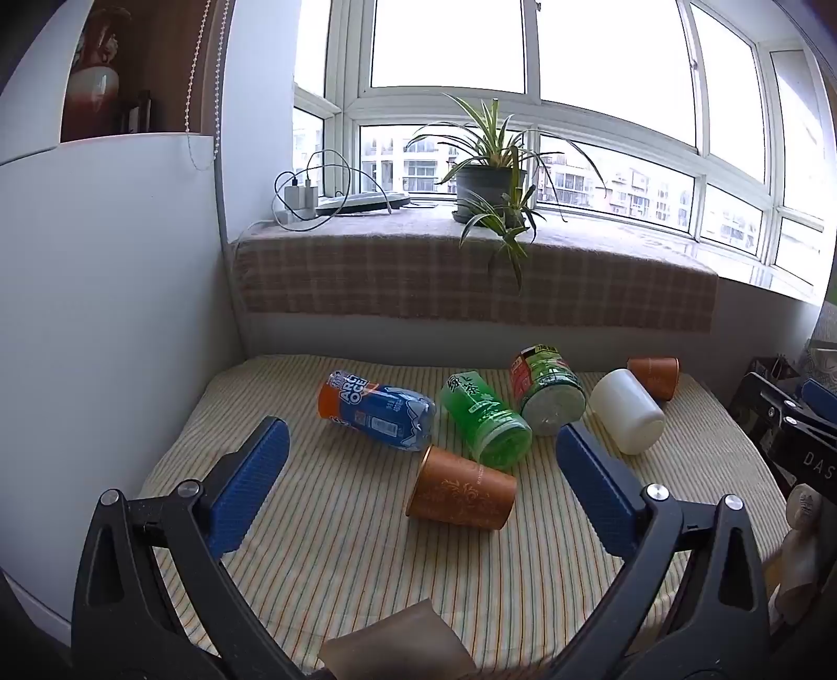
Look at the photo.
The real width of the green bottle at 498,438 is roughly 2.2 inches.
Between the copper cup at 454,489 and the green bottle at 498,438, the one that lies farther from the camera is the green bottle.
